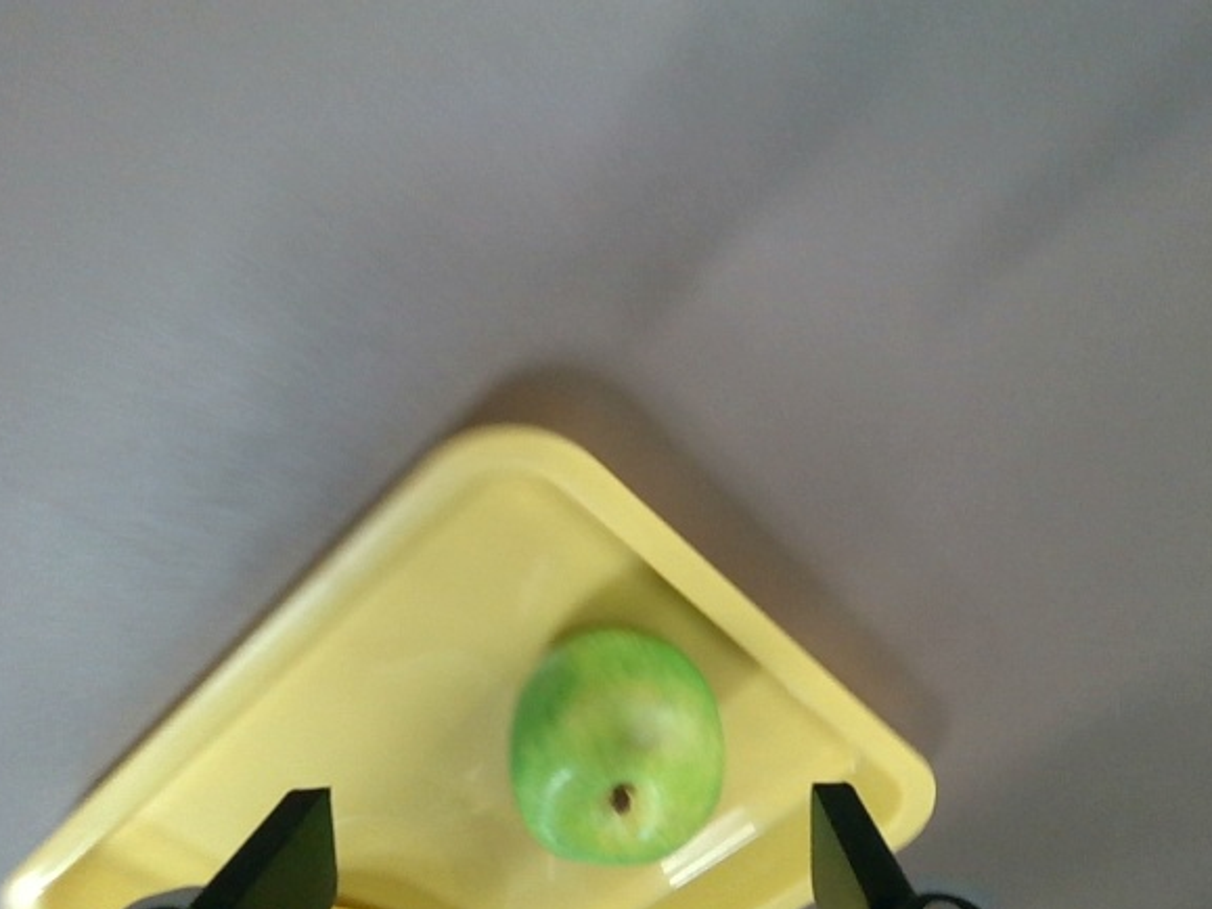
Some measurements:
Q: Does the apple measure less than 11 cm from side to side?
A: Yes
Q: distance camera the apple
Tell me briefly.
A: About 27.9 cm.
